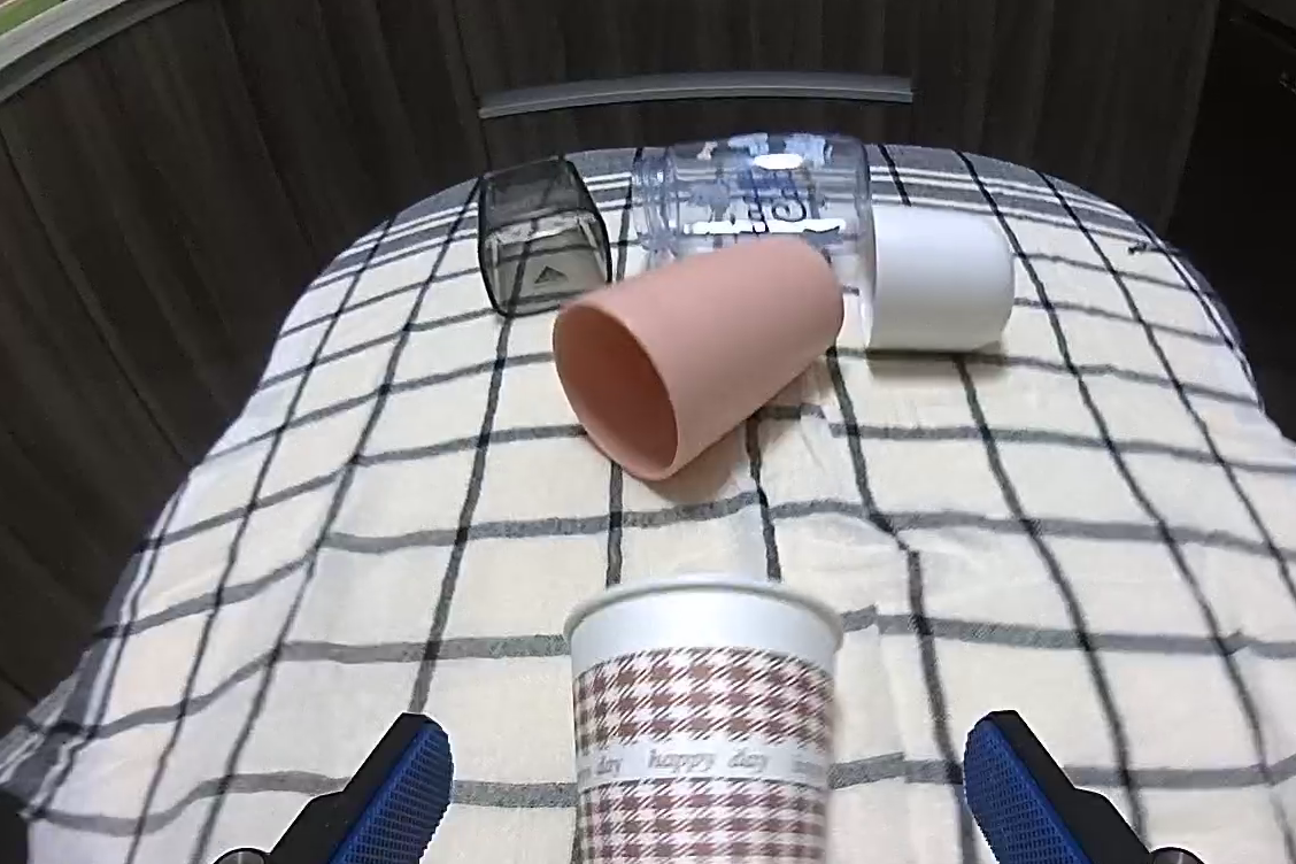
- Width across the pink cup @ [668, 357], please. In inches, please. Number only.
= 2.5
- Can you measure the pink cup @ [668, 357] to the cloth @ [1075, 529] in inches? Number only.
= 6.4
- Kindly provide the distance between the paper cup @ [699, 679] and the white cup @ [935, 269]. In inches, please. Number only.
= 8.1
